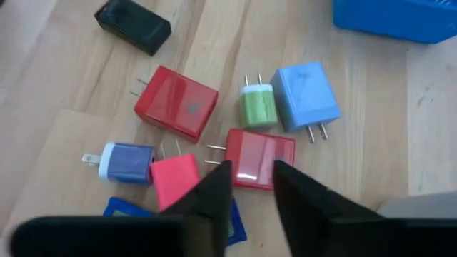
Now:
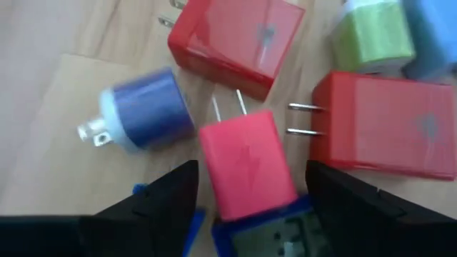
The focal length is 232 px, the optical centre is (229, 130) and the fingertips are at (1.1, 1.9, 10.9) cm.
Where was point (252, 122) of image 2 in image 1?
[182, 160]
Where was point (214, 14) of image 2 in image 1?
[163, 93]
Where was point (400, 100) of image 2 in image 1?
[266, 147]
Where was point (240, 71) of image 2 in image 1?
[179, 128]
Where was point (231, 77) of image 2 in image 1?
[174, 130]
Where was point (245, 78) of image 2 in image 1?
[182, 132]
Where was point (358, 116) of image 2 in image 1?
[242, 156]
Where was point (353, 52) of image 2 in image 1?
[246, 117]
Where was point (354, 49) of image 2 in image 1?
[246, 115]
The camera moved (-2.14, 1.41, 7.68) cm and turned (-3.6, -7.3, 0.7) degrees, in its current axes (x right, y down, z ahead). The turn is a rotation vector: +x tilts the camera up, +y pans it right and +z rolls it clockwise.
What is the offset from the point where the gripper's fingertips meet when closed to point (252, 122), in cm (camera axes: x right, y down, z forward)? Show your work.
Same point in image 1: (182, 160)
Lens distortion: small
Corrected for the turn = (182, 160) rotated by (3.6, 7.3, -0.7) degrees = (213, 145)
Parallax in x = 213 - 252 = -39 px
Pixels from centre = 213 - 229 = -16 px
Depth = (focal length * move right - pixels from centre * move ahead) / parallax = (232 * (-2.14) - (-16) * 7.68) / (-39) = (-496.48 - (-122.88)) / (-39) = -373.6 / (-39) = 9.6 cm
Right of the camera = (x - centre x) * depth / focal length = (252 - 229) * 9.6 / 232 = 1.0 cm
Down from the camera = (y - centre y) * depth / focal length = (122 - 130) * 9.6 / 232 = -0.3 cm
Offset = (right, down, depth) - fingertips = (1.0, -0.3, 9.6) - (1.1, 1.9, 10.9) = (-0.1, -2.2, -1.3) cm
Between the fingers? no
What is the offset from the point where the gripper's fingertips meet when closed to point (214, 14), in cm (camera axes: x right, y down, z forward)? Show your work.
Same point in image 1: (163, 93)
Lens distortion: small
Corrected for the turn = (163, 93) rotated by (3.6, 7.3, -0.7) degrees = (193, 80)
Parallax in y = 80 - 14 = 66 px
Pixels from centre = 80 - 130 = -50 px
Depth = (focal length * move down - pixels from centre * move ahead) / parallax = (232 * 1.41 - (-50) * 7.68) / 66 = (327.12 - (-384)) / 66 = 711.12 / 66 = 10.8 cm
Right of the camera = (x - centre x) * depth / focal length = (214 - 229) * 10.8 / 232 = -0.7 cm
Down from the camera = (y - centre y) * depth / focal length = (14 - 130) * 10.8 / 232 = -5.4 cm
Offset = (right, down, depth) - fingertips = (-0.7, -5.4, 10.8) - (1.1, 1.9, 10.9) = (-1.8, -7.3, -0.1) cm
Between the fingers? no
